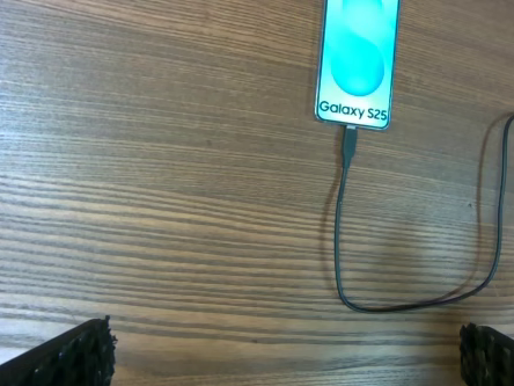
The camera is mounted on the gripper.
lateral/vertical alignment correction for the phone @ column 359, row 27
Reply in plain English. Move the gripper 2.2in right and 2.8in up.
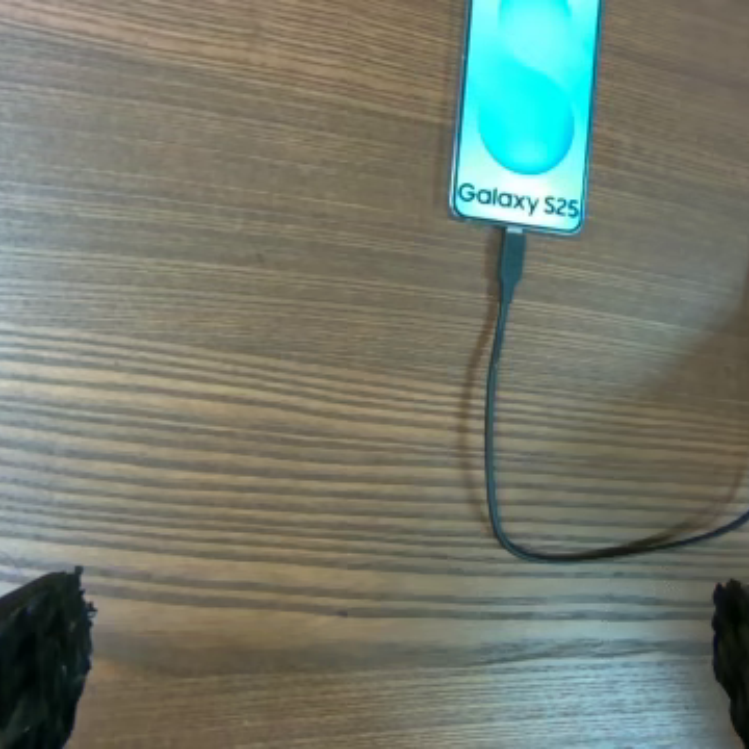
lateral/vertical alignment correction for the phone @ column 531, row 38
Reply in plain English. Move the gripper 2.2in right and 3.0in up.
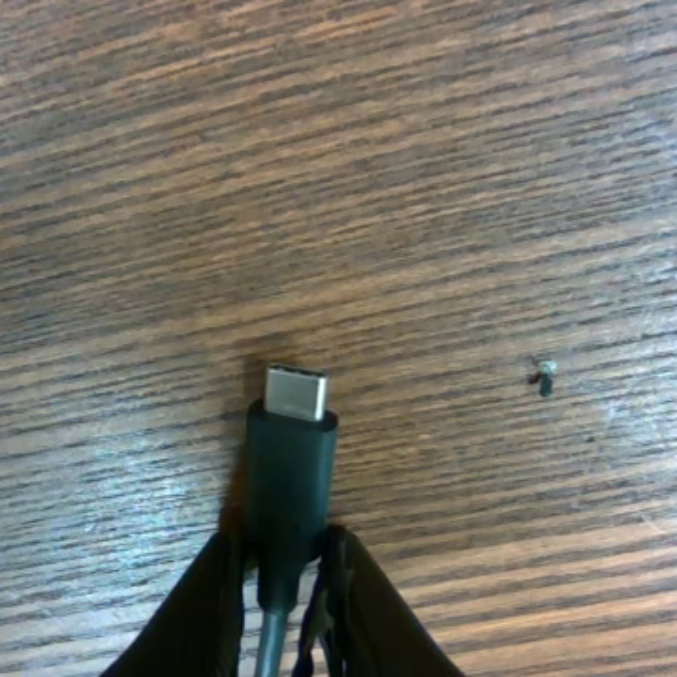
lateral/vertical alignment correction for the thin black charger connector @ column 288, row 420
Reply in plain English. Move the gripper 0.0in right and 1.0in up.
